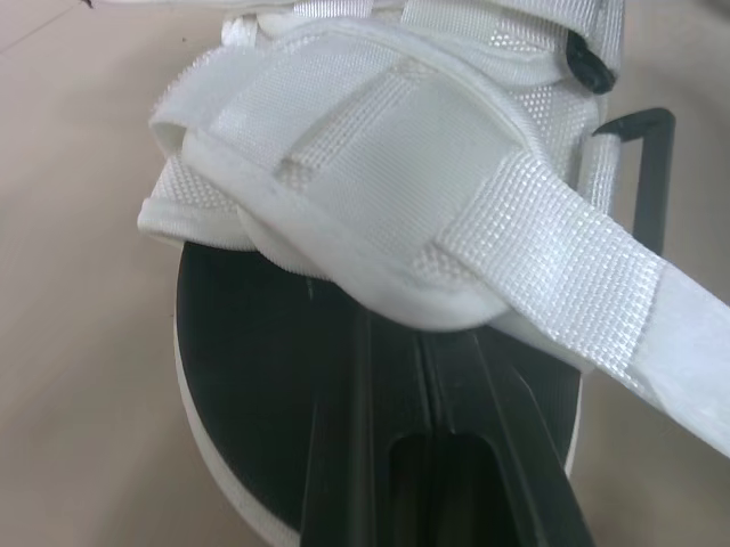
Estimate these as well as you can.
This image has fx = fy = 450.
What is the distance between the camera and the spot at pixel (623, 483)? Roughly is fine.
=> around 101 millimetres
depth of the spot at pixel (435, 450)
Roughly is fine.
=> around 58 millimetres
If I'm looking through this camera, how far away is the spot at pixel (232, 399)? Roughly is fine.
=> around 91 millimetres
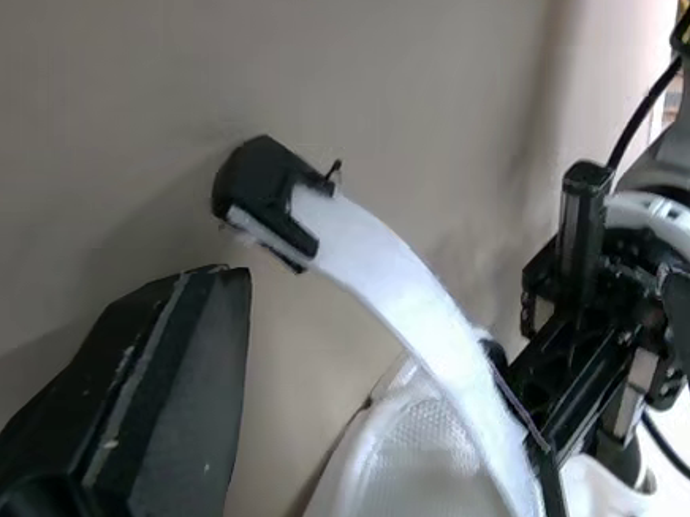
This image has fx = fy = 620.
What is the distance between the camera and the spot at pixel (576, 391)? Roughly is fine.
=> around 182 millimetres
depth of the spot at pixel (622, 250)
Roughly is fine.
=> around 198 millimetres
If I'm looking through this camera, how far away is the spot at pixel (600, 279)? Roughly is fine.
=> around 194 millimetres
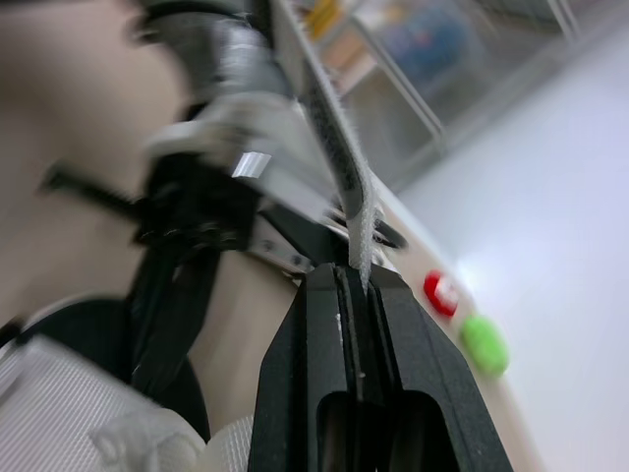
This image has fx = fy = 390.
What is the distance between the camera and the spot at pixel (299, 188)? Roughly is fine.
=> around 138 millimetres
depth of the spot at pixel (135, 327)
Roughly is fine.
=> around 159 millimetres
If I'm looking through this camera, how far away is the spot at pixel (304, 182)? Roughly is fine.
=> around 138 millimetres
